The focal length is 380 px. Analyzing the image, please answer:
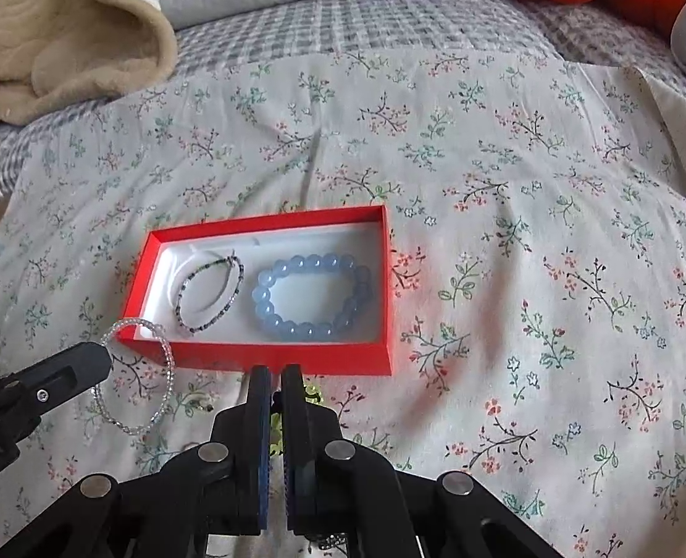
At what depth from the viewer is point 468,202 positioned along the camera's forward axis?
0.299 metres

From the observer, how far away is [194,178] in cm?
39.7

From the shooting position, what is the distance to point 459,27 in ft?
1.389

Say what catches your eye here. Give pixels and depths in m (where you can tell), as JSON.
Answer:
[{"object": "thin multicoloured bead bracelet", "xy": [189, 319]}, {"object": "green bead bracelet", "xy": [313, 394]}, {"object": "beige fleece blanket", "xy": [41, 23], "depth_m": 0.544}, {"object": "clear crystal bead bracelet", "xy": [165, 388]}, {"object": "chunky pale blue bead bracelet", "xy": [288, 325]}, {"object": "red box", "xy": [338, 360], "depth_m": 0.215}]

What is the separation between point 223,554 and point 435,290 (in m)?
0.230

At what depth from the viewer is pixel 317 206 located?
0.317 m

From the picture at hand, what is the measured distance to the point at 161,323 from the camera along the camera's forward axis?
9.80 inches

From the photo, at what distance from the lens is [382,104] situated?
1.283 ft

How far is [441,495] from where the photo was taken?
67 mm

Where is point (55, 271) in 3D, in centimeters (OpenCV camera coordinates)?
(-31.4, -0.9, 33.3)

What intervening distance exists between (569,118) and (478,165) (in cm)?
14.8

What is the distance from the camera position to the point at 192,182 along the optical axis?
39.1 cm

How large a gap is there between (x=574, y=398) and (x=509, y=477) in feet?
0.220

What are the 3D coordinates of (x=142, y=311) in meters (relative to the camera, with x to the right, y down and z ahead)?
(-0.144, 0.024, 0.246)

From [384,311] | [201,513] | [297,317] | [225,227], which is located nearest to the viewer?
[201,513]

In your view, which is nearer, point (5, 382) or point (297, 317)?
point (5, 382)

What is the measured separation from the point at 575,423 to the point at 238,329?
0.760 ft

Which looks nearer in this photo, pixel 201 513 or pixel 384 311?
pixel 201 513
